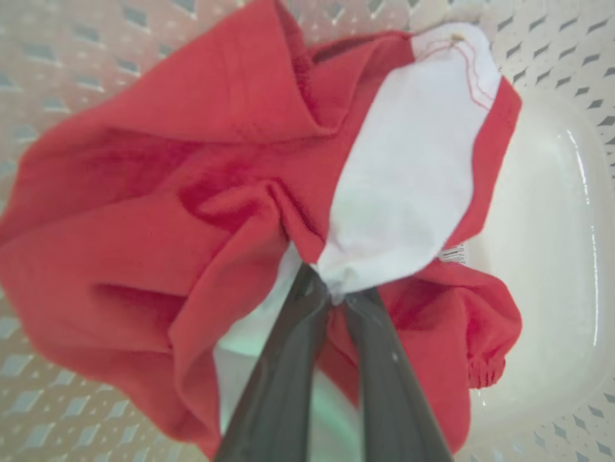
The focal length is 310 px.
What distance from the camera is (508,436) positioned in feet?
0.50

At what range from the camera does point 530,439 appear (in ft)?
0.47

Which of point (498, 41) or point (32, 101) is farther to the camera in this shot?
point (498, 41)

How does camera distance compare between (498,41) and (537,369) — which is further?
(537,369)

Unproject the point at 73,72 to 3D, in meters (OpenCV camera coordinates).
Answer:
(-0.074, -0.050, 0.102)

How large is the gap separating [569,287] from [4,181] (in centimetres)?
27.7

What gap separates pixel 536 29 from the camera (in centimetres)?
13.0

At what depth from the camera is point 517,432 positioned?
0.499 feet

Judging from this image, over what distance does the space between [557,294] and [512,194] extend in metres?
0.07

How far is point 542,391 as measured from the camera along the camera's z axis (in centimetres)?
16.3

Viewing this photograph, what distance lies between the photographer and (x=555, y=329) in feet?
0.58

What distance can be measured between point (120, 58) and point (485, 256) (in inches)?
7.78

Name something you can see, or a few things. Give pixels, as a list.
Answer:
- puckered hem [479, 372]

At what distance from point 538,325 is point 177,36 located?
0.788 feet

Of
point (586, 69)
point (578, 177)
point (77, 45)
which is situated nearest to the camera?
point (77, 45)

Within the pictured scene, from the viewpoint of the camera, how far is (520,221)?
178 mm

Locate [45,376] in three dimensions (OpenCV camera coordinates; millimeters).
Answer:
(-95, 53, 113)

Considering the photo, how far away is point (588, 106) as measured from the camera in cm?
14.7
